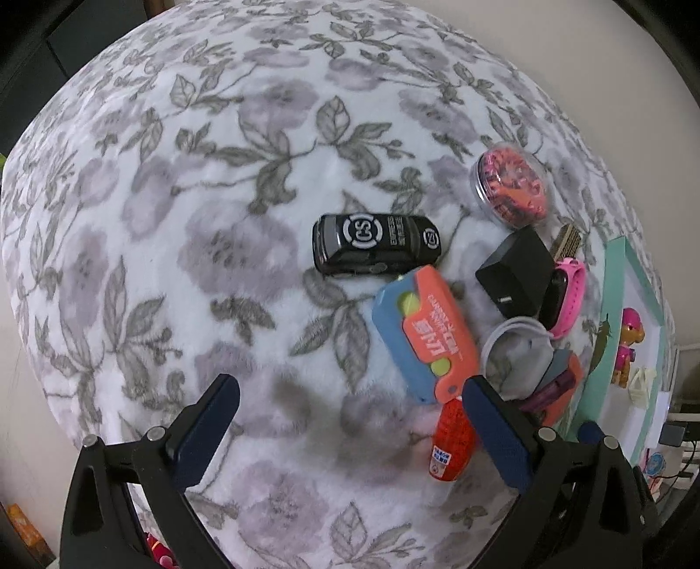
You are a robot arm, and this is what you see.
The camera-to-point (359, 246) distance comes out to 12.3cm.
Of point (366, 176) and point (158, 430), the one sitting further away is point (366, 176).
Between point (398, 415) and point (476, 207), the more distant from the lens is point (476, 207).
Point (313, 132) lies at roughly 15.6cm from the camera.
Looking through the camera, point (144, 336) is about 12.2cm away.
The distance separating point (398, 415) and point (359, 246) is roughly 9.4cm.
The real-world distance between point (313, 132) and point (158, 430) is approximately 18.6cm.
